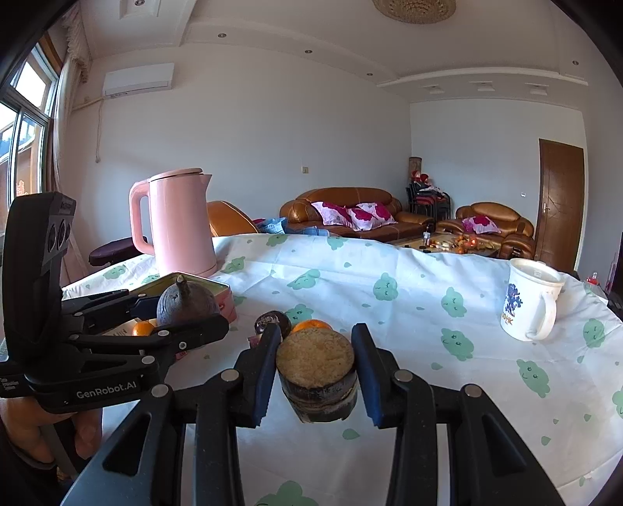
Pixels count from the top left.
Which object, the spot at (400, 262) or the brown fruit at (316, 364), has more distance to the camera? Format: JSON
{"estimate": "spot at (400, 262)"}
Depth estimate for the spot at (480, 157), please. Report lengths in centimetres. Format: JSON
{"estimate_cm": 302.2}
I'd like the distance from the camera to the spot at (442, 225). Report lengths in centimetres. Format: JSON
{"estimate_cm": 309.3}
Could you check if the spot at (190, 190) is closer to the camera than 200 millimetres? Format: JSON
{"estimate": false}
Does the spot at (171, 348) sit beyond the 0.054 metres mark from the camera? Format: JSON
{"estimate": true}
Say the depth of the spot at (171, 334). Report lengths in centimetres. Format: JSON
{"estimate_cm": 11.5}
